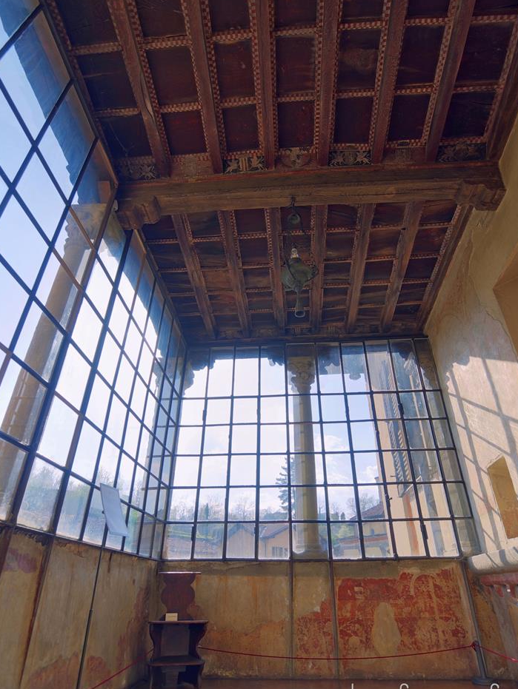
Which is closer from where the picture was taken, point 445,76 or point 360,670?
point 445,76

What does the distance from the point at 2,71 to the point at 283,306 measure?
5.55 meters

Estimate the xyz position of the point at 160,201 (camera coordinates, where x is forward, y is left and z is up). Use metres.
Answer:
(5.67, 1.35, 1.95)

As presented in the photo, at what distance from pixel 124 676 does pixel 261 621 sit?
1995 millimetres

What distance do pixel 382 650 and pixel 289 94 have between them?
7.47 meters

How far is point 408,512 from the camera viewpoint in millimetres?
6783

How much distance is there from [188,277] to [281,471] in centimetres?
385

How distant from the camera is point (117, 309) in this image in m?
5.47

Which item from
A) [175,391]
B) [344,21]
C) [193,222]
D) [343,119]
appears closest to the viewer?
[344,21]

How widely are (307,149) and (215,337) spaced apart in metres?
4.42

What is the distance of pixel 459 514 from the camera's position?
6.65m

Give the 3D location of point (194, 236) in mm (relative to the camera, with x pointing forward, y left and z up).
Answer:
(6678, 1040, 1742)

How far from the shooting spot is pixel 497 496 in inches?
228

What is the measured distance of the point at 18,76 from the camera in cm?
357

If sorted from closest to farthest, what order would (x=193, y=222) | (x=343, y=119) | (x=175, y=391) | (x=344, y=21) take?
1. (x=344, y=21)
2. (x=343, y=119)
3. (x=193, y=222)
4. (x=175, y=391)

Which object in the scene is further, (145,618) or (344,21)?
(145,618)

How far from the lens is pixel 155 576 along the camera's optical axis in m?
6.36

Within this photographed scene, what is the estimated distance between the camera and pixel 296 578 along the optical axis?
627cm

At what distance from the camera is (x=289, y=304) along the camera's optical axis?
8.24 m

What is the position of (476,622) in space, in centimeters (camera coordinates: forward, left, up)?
(577, -310, -395)

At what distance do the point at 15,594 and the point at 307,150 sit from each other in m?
5.65

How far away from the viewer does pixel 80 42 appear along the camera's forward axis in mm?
4438
